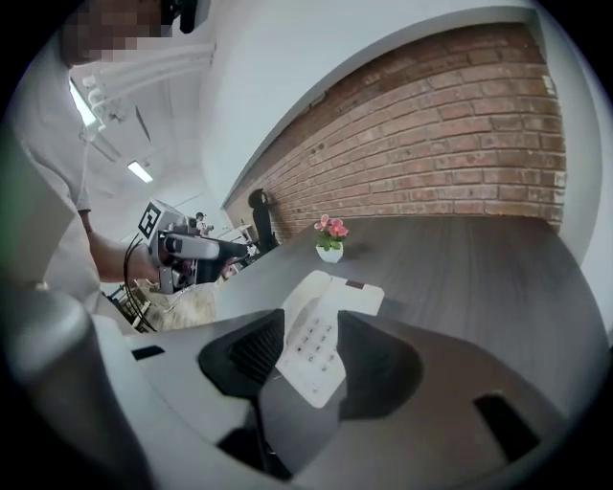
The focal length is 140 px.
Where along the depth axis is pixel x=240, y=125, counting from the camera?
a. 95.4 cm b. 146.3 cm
a. 95.4 cm
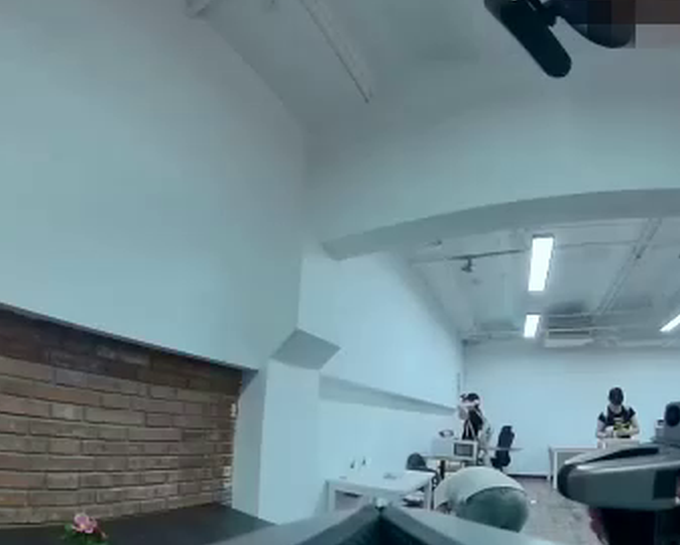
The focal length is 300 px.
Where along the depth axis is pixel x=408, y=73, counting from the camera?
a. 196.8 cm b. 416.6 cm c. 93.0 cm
a. 196.8 cm
